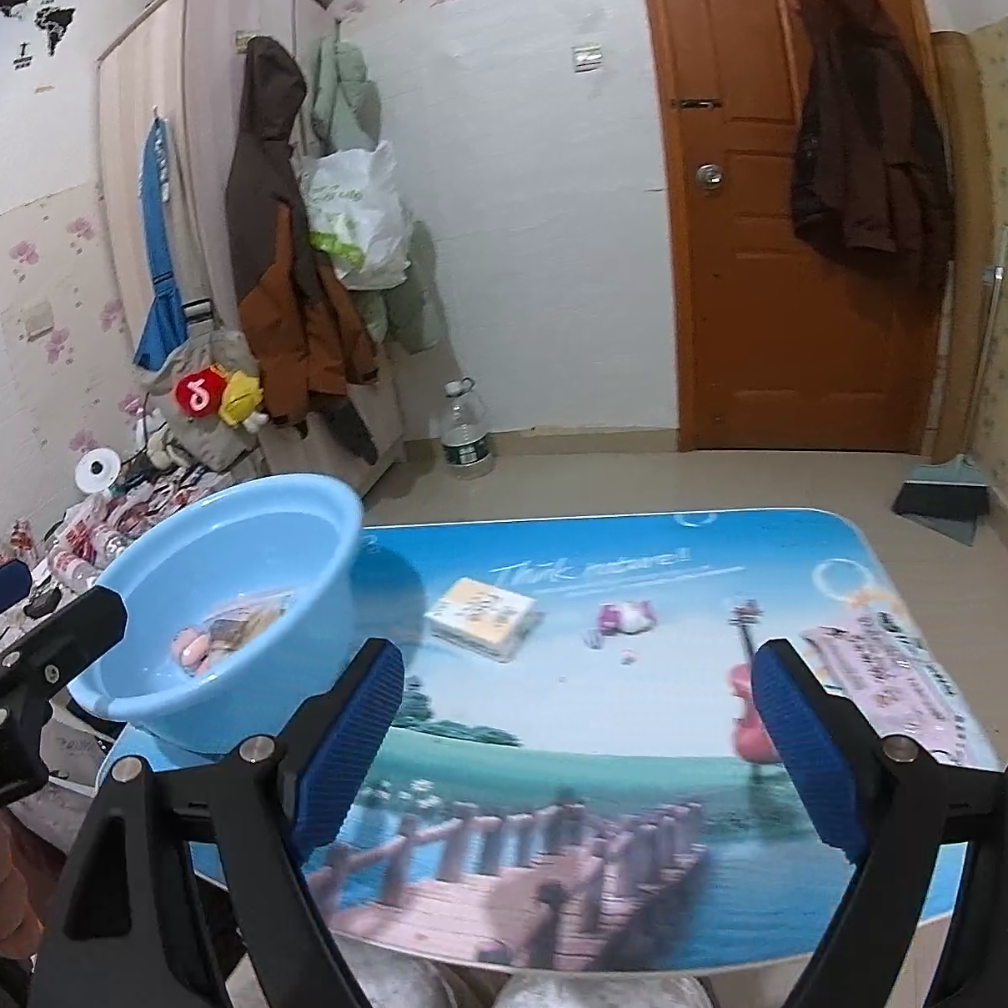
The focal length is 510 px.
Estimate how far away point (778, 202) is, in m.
1.224
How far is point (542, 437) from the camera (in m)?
1.774
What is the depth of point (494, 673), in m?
0.314
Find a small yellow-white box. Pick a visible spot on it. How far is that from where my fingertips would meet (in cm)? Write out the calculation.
Where the fingertips would meet: at (582, 642), depth ≈ 12.9 cm
Small yellow-white box: at (482, 617), depth ≈ 32.9 cm
Ahead = object depth - fingertip depth = 32.9 - 12.9 = 20.0 cm
Right of the fingertips ≈ -6.5 cm
Down from the fingertips ≈ 4.0 cm
Total distance = √(ahead² + right² + down²) = √(20.0² + (-6.5)² + 4.0²) = 21.4 cm
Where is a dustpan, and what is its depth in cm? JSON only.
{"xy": [943, 498], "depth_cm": 118.3}
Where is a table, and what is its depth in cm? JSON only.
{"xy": [618, 807], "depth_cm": 22.5}
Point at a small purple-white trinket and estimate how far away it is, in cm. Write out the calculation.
Location: (626, 619)
Edge pixels: (597, 618), (656, 618)
Apparent size = 656 - 597 = 59 px
True size ≈ 4.0 cm
Depth = focal length · true size / apparent size = 510 · 4.0 / 59 = 34.6 cm
